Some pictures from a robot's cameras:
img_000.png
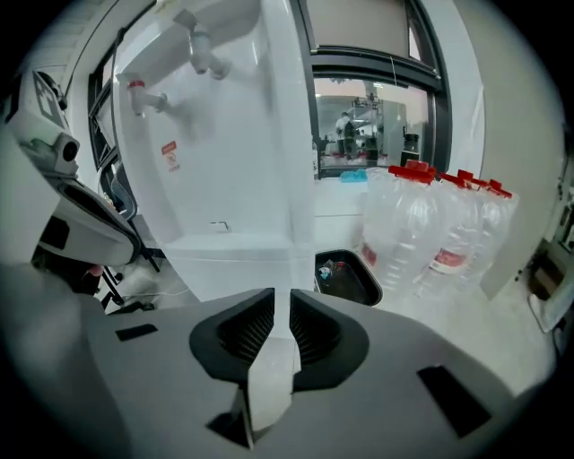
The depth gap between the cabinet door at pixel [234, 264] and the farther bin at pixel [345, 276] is 0.246m.
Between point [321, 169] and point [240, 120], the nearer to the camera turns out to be point [240, 120].
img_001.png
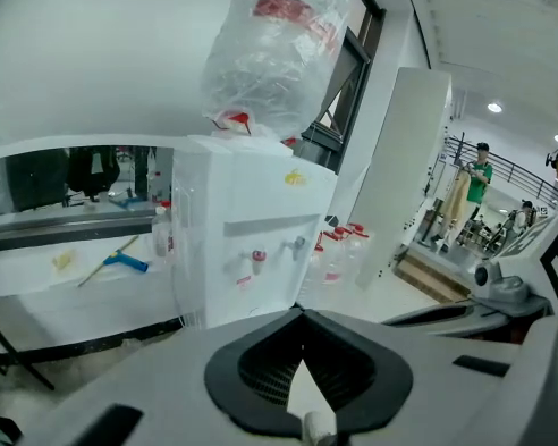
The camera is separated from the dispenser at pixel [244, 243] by 0.322m.
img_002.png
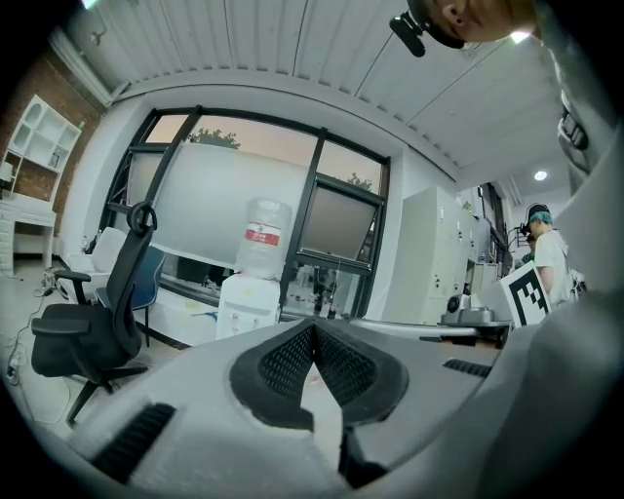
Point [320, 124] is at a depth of 1.470m.
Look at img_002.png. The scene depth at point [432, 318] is 0.863m.
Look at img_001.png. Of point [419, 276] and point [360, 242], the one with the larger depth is point [419, 276].
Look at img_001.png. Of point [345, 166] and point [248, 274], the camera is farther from point [345, 166].
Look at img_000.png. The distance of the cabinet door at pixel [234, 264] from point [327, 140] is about 1.097m.
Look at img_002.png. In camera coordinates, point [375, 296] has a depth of 1.424m.
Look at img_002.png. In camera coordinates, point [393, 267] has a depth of 1.289m.
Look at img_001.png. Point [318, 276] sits 0.871m from the camera.
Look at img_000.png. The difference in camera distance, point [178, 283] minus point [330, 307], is 0.551m.
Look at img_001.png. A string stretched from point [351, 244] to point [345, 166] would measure 0.700m.
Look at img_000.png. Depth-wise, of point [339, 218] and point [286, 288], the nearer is point [286, 288].
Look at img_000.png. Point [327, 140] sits 0.920m from the camera.
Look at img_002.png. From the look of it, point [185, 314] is 0.893m from the camera.
